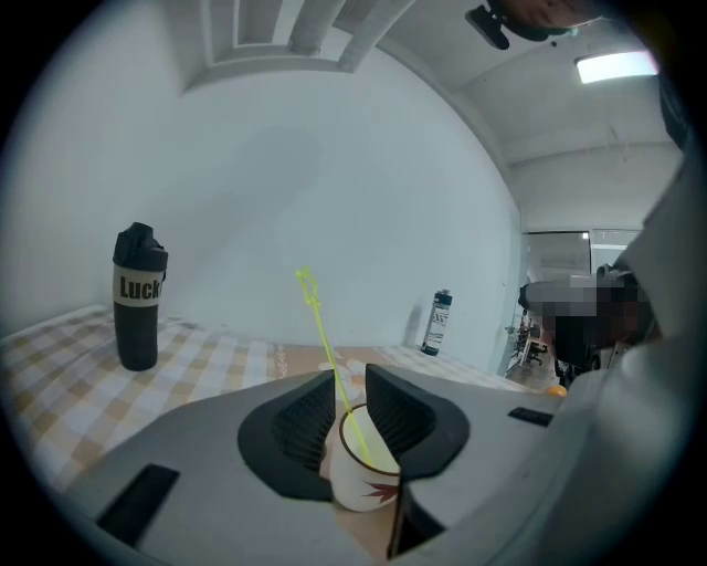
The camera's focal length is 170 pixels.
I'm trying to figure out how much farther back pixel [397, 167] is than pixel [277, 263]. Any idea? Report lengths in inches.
6.2 in
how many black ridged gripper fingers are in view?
two fingers
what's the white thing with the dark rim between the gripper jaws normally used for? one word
drinking
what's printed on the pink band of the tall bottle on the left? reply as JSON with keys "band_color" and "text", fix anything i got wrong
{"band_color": "cream, not pink", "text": "Luck (rest not clearly visible)"}
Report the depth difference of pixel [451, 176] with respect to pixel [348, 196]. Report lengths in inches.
10.1 in
